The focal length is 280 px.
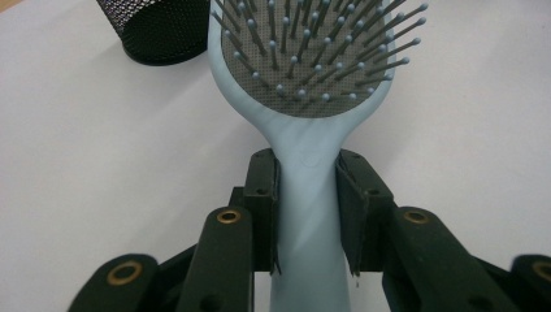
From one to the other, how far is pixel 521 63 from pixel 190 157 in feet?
0.74

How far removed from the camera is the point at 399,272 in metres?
0.07

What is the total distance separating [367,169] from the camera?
0.09 metres

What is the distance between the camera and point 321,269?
82 mm

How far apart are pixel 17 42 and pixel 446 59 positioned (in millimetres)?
351

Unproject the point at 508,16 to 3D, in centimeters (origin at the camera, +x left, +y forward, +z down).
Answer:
(-17.6, 21.2, -10.6)

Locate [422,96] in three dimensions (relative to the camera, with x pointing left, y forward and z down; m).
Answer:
(-0.094, 0.179, -0.038)

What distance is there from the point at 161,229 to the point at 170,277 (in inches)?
3.55

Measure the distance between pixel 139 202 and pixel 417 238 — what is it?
0.469ft

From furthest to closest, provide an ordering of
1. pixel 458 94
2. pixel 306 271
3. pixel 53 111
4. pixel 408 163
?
pixel 53 111 > pixel 458 94 > pixel 408 163 > pixel 306 271

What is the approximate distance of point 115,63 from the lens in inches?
8.73

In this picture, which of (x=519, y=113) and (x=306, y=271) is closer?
(x=306, y=271)

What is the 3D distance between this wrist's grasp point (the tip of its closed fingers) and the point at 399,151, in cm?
7.7

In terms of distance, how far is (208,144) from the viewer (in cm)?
17.3

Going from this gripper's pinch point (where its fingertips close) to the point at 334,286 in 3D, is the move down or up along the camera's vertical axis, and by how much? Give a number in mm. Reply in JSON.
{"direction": "down", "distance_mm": 30}

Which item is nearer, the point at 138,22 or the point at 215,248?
the point at 215,248

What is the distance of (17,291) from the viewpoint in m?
0.14

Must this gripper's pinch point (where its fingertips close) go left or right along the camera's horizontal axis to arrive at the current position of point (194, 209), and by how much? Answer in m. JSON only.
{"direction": "left", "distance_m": 0.053}

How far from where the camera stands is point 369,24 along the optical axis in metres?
0.09

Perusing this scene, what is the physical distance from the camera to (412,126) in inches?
6.60

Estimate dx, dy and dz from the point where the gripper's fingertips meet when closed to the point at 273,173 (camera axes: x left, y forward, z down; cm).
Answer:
(1.0, -2.7, -0.2)

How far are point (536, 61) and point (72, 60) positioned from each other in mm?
341

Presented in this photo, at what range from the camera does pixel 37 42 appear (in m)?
0.25

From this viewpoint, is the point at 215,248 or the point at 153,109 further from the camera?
the point at 153,109

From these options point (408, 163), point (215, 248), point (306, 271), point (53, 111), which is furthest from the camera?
point (53, 111)

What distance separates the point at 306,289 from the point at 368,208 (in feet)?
0.10

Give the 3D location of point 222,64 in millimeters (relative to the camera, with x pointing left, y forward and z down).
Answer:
(17, 93, -30)
